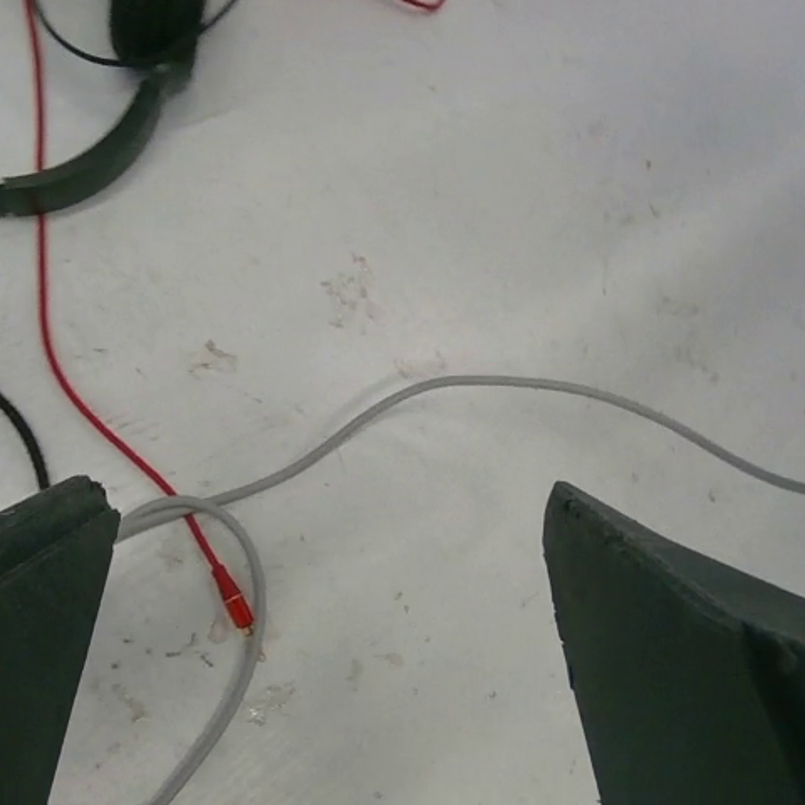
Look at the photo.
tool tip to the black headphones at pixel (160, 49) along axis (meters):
0.206
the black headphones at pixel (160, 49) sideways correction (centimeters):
7.0 left
